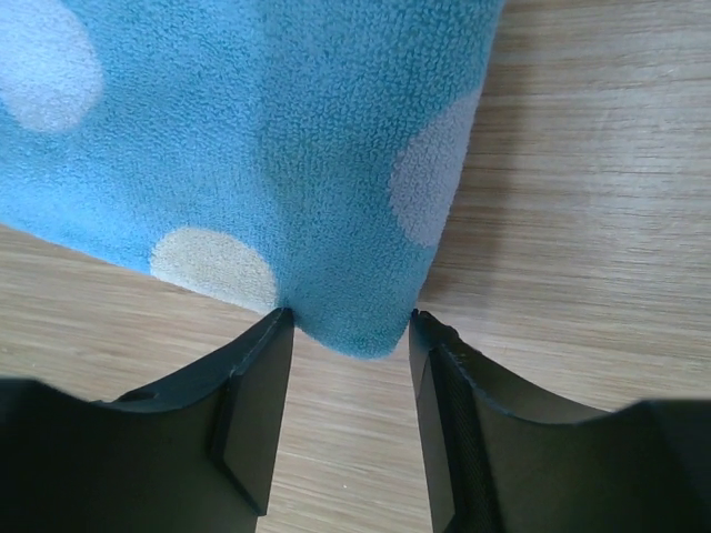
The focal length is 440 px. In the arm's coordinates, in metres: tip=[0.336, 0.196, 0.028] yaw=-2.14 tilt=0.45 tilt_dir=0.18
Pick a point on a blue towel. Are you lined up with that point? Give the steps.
Blue towel: at (258, 154)
Where the gripper would land: (349, 318)
Error right in the picture ~ -0.024 m
Error up in the picture ~ 0.057 m
Picture right, in the arm's axes = (cos(yaw), sin(yaw)) = (cos(-2.14), sin(-2.14)) = (-0.539, -0.842)
Picture up, in the arm's axes = (-sin(yaw), cos(yaw)) = (0.842, -0.539)
Move = error right * picture right + error up * picture up = -0.024 * (-0.539, -0.842) + 0.057 * (0.842, -0.539) = (0.061, -0.011) m
Goal = tip + move = (0.336, 0.196) + (0.061, -0.011) = (0.397, 0.185) m
Distance to move = sqrt(0.061**2 + (-0.011)**2) = 0.062 m
Lined up (within 0.02 m)? 0.062 >= 0.02, so no
